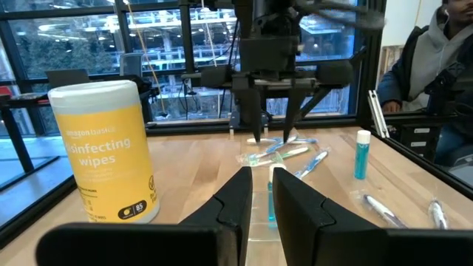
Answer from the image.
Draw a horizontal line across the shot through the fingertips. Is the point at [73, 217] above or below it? below
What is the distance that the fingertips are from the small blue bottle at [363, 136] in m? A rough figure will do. about 0.40 m
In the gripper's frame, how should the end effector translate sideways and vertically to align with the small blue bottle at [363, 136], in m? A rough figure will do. right: 0.22 m; down: 0.10 m
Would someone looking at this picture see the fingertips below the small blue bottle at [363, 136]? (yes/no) yes
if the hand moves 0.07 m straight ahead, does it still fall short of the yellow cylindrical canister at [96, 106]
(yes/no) yes
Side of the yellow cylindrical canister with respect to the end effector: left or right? left
